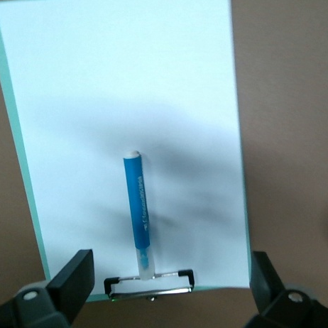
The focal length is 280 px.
> is it lined up with the marker located at (138, 214) within 0.03 meters or not
no
> Teleop check — nudging the hand 0.23 meters forward, would it still be short of the marker located at (138, 214)?
no
